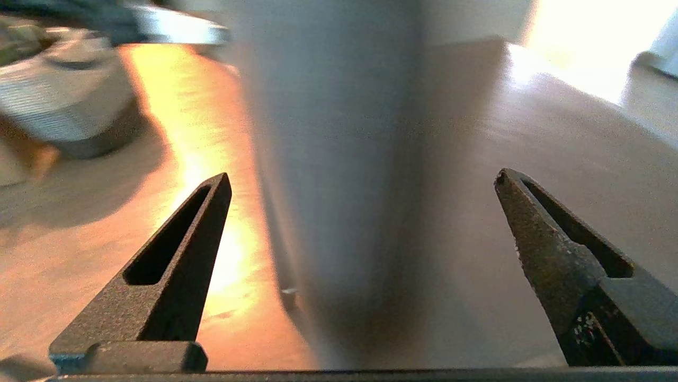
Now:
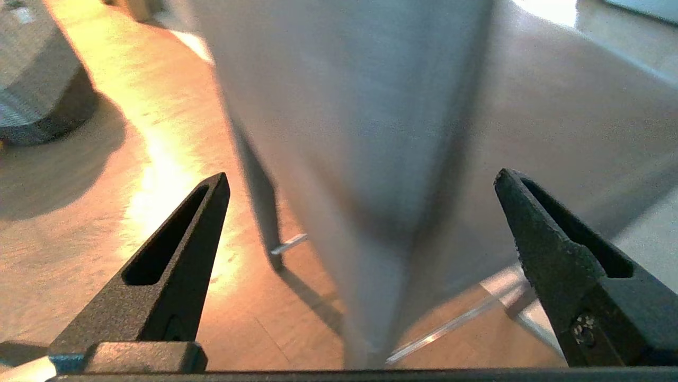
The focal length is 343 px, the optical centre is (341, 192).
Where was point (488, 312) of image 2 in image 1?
out of view
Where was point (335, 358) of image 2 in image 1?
out of view
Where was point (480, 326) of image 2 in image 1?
out of view
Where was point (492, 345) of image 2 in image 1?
out of view
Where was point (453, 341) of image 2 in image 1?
out of view
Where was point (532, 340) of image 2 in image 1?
out of view
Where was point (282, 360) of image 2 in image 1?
out of view
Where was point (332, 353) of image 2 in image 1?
out of view
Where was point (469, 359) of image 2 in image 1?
out of view
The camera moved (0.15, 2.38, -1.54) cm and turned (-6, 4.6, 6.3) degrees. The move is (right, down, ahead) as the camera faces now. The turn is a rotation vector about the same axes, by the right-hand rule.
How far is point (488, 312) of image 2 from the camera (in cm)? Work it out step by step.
In image 1: out of view, so can't triangulate
Estimated depth ≈ 75.9 cm
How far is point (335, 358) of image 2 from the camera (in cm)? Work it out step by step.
In image 1: out of view, so can't triangulate
Estimated depth ≈ 70.1 cm
